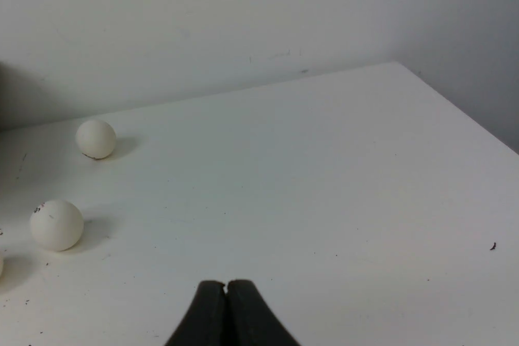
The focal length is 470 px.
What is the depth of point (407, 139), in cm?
44.4
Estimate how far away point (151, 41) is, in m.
0.54
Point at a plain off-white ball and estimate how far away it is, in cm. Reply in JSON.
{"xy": [96, 135], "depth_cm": 46.3}
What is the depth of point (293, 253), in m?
0.34
